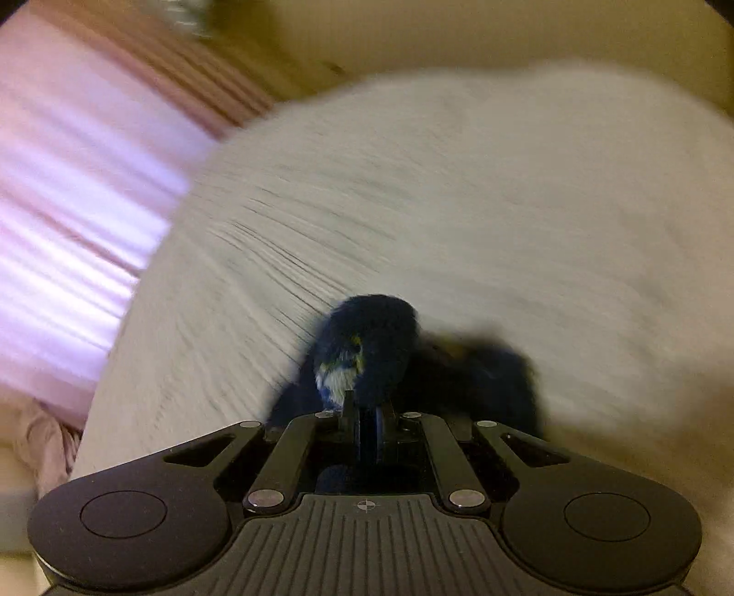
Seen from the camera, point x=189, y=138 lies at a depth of 152.2 centimeters.
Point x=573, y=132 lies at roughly 21.8 centimeters from the camera.
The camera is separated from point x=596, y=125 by 20.5 centimeters.
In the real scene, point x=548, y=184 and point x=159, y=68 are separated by 208.8 centimeters, point to point.
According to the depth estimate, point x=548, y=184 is 22.0 centimeters from the camera.
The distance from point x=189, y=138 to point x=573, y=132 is 192.5 centimeters.
